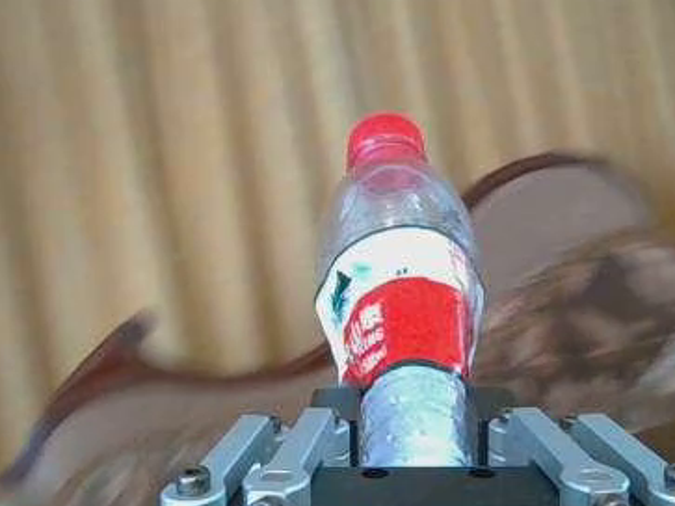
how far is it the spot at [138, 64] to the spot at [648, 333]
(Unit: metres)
1.40 m.
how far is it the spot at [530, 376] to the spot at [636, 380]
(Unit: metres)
0.20 m.
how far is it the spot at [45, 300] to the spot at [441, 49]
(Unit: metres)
1.28 m.
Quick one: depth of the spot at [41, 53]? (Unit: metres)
1.87 m.
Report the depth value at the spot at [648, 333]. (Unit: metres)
1.42 m.
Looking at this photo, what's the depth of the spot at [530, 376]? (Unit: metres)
1.39 m.
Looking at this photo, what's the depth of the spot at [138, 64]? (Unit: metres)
1.92 m.
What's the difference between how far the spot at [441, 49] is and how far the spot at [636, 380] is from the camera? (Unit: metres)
0.74 m.
